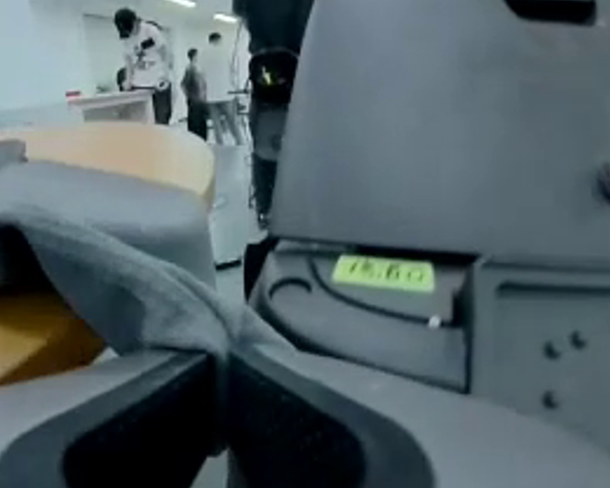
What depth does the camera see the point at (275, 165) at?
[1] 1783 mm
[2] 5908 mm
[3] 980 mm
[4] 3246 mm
[1] 1783 mm
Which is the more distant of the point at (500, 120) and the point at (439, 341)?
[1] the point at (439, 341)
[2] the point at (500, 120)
[2] the point at (500, 120)
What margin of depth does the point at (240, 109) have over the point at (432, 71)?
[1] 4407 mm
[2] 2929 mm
[1] 4407 mm
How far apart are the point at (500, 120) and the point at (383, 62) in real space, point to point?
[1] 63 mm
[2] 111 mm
[2] 111 mm
